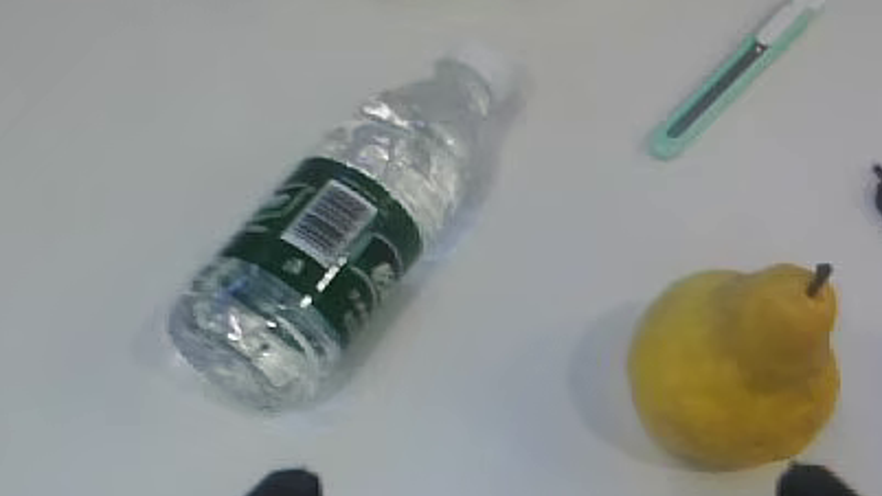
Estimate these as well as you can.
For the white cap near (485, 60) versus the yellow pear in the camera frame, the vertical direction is up.
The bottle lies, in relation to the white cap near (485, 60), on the left side of it in the image.
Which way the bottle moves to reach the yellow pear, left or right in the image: right.
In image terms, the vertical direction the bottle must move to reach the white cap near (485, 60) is up.
